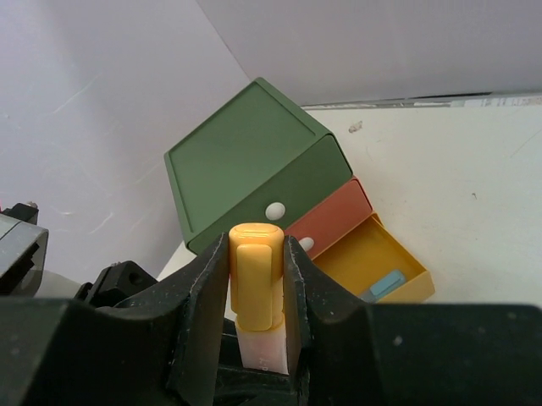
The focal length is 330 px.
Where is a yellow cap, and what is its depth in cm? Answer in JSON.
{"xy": [257, 243], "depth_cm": 13.4}
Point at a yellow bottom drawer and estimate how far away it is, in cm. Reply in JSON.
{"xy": [367, 253], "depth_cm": 46.7}
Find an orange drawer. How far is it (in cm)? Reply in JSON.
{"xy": [347, 207], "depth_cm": 39.0}
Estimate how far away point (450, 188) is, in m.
0.465
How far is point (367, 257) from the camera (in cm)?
46.5
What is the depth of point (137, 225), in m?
0.691
